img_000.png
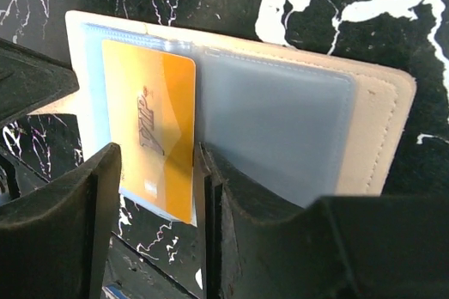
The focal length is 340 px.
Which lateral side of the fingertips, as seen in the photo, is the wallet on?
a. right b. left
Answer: a
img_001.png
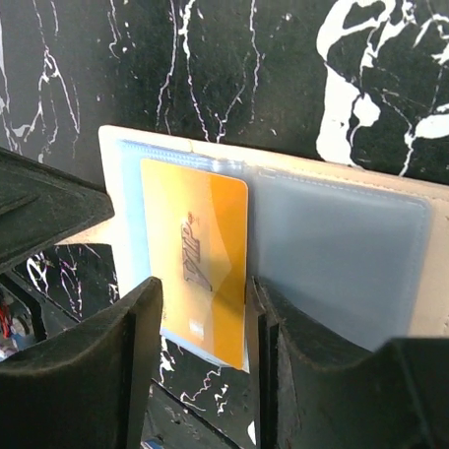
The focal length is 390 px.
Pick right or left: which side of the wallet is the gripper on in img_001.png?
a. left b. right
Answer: a
